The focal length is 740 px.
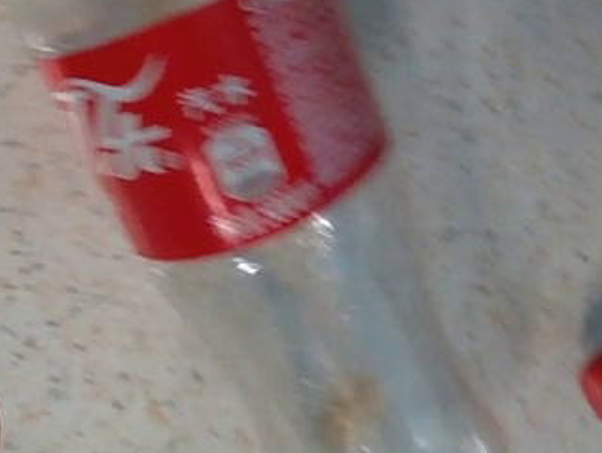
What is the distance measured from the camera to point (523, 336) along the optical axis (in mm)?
253

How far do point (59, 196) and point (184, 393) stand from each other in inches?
2.61

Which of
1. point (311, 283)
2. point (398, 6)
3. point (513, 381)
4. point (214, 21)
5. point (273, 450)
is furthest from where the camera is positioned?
point (513, 381)

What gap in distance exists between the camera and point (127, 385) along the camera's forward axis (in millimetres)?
204

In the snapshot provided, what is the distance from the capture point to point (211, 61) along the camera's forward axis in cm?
12.7

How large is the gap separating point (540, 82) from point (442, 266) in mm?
65

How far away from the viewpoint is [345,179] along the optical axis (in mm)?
143

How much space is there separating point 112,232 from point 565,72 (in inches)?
5.77

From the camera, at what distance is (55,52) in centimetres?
13.4

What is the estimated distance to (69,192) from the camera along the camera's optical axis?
183mm

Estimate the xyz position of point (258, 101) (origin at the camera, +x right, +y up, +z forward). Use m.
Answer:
(-0.008, 0.023, 0.131)

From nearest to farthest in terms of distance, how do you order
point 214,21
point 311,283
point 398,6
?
point 214,21, point 311,283, point 398,6

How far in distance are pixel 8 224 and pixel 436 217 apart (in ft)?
0.398

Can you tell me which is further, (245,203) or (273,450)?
(273,450)

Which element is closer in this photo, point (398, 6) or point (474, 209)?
point (398, 6)

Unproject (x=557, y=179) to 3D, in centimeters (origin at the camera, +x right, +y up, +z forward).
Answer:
(8.4, 1.6, 24.0)

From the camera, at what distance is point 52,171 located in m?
0.180

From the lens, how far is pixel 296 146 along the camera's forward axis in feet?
0.446

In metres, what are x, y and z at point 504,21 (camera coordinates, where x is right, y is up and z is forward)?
(0.061, 0.061, 0.216)

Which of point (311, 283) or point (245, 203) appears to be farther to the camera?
point (311, 283)

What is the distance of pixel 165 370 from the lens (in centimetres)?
20.7

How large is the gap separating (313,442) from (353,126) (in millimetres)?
114

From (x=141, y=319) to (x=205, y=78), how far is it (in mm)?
91
